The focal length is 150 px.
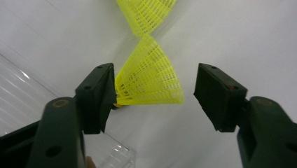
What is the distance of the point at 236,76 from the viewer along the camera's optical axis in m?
0.17

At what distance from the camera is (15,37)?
0.15 metres

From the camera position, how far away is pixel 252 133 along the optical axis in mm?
69

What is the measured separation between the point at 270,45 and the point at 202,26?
3.07 inches

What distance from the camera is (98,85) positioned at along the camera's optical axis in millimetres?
81

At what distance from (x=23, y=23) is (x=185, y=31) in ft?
0.51

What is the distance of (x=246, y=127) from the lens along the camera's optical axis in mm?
72

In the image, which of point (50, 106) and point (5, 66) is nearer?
point (50, 106)

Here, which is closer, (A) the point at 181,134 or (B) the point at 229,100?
(B) the point at 229,100

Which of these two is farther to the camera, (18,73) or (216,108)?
(18,73)

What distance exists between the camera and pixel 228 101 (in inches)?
3.01

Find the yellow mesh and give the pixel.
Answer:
(150,77)

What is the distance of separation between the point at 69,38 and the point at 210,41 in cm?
14.2

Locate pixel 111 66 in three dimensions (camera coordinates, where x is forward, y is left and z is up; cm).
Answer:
(10.5, 2.6, 1.2)

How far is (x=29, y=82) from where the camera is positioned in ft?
0.51

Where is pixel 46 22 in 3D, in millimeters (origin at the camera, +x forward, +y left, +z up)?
(145, 98, 59)

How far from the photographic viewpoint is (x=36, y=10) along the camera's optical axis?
5.59 inches

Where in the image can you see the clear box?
(21, 91)
